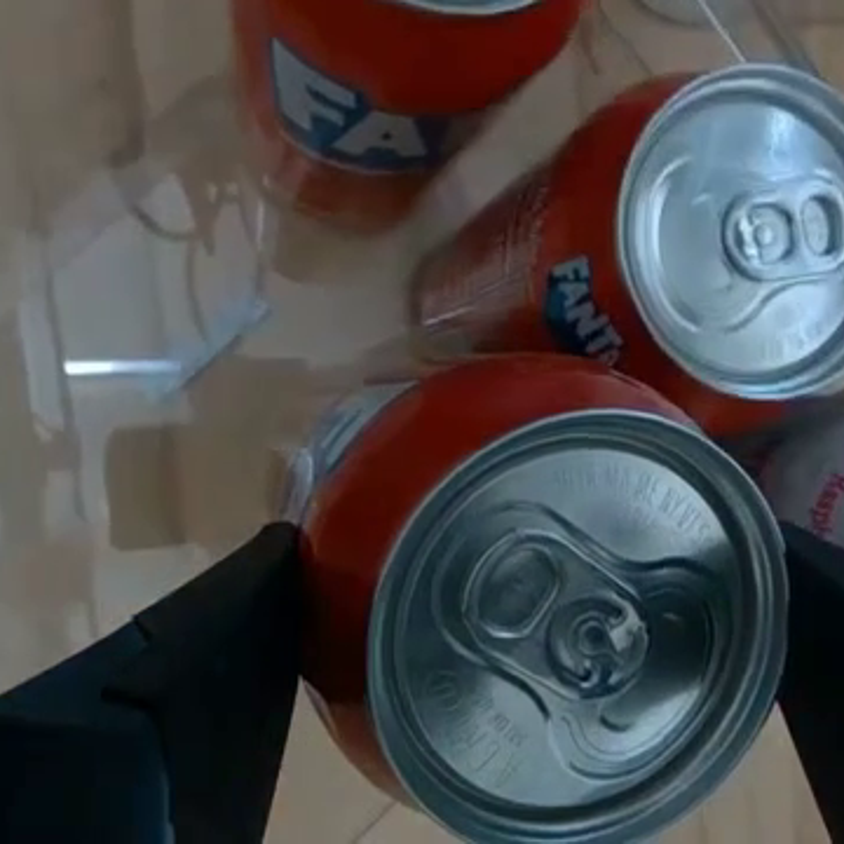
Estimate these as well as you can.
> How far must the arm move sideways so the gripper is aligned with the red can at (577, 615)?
right: 5 mm
